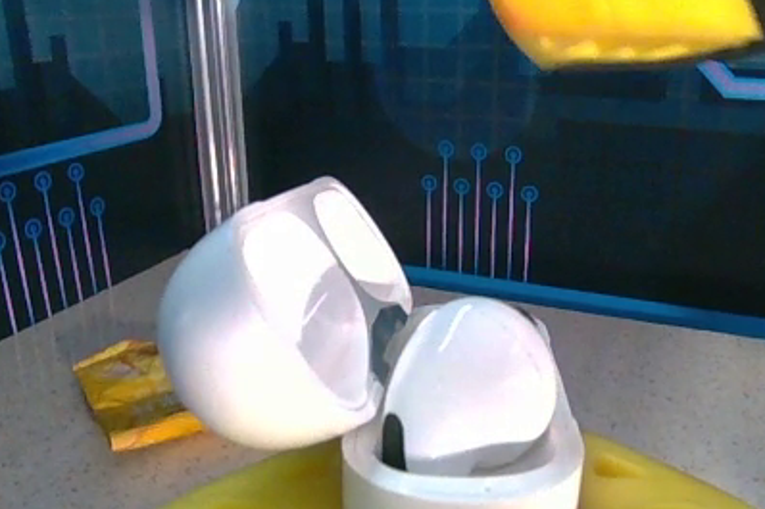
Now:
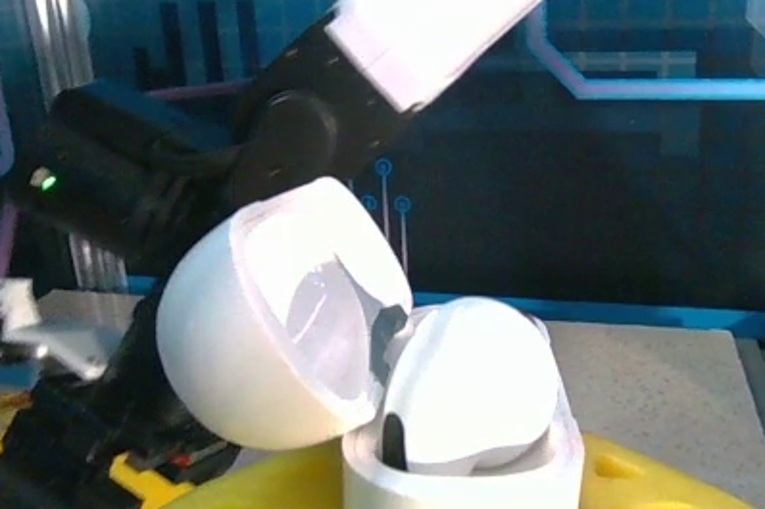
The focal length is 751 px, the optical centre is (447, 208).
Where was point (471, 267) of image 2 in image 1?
[597, 264]
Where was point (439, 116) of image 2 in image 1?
[571, 105]
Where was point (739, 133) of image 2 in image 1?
out of view
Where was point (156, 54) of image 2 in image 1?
[299, 29]
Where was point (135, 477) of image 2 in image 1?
hidden
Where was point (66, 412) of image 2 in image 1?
hidden
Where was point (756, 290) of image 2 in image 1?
out of view
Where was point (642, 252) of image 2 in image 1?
out of view
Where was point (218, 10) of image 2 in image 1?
out of view
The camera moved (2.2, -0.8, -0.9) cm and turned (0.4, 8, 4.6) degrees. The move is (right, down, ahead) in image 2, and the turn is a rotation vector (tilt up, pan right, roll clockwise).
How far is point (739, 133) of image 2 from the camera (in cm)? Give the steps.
Same point in image 1: out of view, so can't triangulate
Estimated depth ≈ 68.0 cm
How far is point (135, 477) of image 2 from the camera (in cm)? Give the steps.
Same point in image 1: hidden, so can't triangulate
Estimated depth ≈ 37.4 cm
